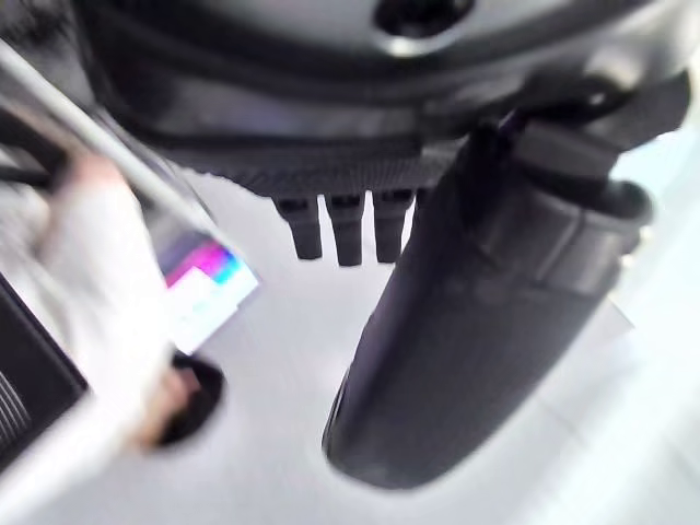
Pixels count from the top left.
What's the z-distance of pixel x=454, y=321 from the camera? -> 6.4 cm
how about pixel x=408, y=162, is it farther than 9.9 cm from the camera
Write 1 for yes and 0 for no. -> 0
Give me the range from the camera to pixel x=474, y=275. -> 5.8 cm
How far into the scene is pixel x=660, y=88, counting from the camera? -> 4.8 cm
